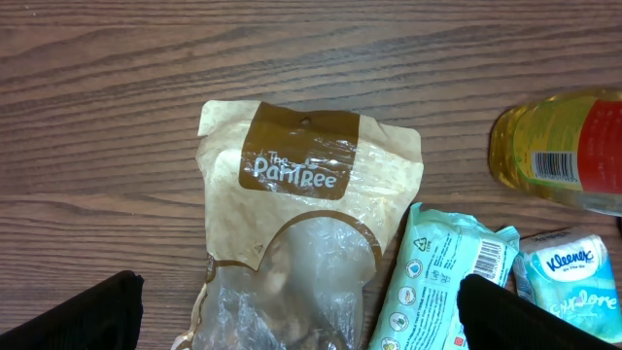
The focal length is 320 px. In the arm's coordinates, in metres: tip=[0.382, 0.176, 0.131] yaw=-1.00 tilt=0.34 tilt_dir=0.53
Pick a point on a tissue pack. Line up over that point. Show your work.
Tissue pack: pixel (570, 277)
Going straight down, the gripper lands at: (306, 212)
Error right in the picture ~ 0.172 m
Error up in the picture ~ -0.041 m
Picture right, in the arm's axes = (cos(yaw), sin(yaw)) = (cos(-1.00), sin(-1.00)) = (0.540, -0.841)
Picture up, in the arm's axes = (-sin(yaw), cos(yaw)) = (0.841, 0.540)
Move = error right * picture right + error up * picture up = 0.172 * (0.540, -0.841) + (-0.041) * (0.841, 0.540) = (0.058, -0.167) m
Target = tip + move = (0.382, 0.176) + (0.058, -0.167) = (0.440, 0.009) m
Distance to move = sqrt(0.058**2 + (-0.167)**2) = 0.177 m
Already lined up (within 0.02 m)? 0.177 >= 0.02, so no
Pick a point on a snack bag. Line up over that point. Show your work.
Snack bag: pixel (302, 194)
Going straight down, the gripper lands at: (306, 212)
Error right in the picture ~ -0.003 m
Error up in the picture ~ 0.012 m
Picture right, in the arm's axes = (cos(yaw), sin(yaw)) = (cos(-1.00), sin(-1.00)) = (0.540, -0.841)
Picture up, in the arm's axes = (-sin(yaw), cos(yaw)) = (0.841, 0.540)
Move = error right * picture right + error up * picture up = -0.003 * (0.540, -0.841) + 0.012 * (0.841, 0.540) = (0.008, 0.009) m
Target = tip + move = (0.382, 0.176) + (0.008, 0.009) = (0.390, 0.185) m
Distance to move = sqrt(0.008**2 + 0.009**2) = 0.012 m
Already lined up (within 0.02 m)? 0.012 < 0.02, so yes
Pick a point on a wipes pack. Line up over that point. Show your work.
Wipes pack: pixel (442, 282)
Going straight down, the gripper lands at: (306, 212)
Error right in the picture ~ 0.092 m
Error up in the picture ~ -0.047 m
Picture right, in the arm's axes = (cos(yaw), sin(yaw)) = (cos(-1.00), sin(-1.00)) = (0.540, -0.841)
Picture up, in the arm's axes = (-sin(yaw), cos(yaw)) = (0.841, 0.540)
Move = error right * picture right + error up * picture up = 0.092 * (0.540, -0.841) + (-0.047) * (0.841, 0.540) = (0.010, -0.103) m
Target = tip + move = (0.382, 0.176) + (0.010, -0.103) = (0.392, 0.073) m
Distance to move = sqrt(0.010**2 + (-0.103)**2) = 0.103 m
Already lined up (within 0.02 m)? 0.103 >= 0.02, so no
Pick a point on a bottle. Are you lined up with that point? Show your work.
Bottle: pixel (558, 151)
Going straight down, the gripper lands at: (306, 212)
Error right in the picture ~ 0.130 m
Error up in the picture ~ 0.042 m
Picture right, in the arm's axes = (cos(yaw), sin(yaw)) = (cos(-1.00), sin(-1.00)) = (0.540, -0.841)
Picture up, in the arm's axes = (-sin(yaw), cos(yaw)) = (0.841, 0.540)
Move = error right * picture right + error up * picture up = 0.130 * (0.540, -0.841) + 0.042 * (0.841, 0.540) = (0.106, -0.087) m
Target = tip + move = (0.382, 0.176) + (0.106, -0.087) = (0.488, 0.089) m
Distance to move = sqrt(0.106**2 + (-0.087)**2) = 0.137 m
Lined up (within 0.02 m)? 0.137 >= 0.02, so no
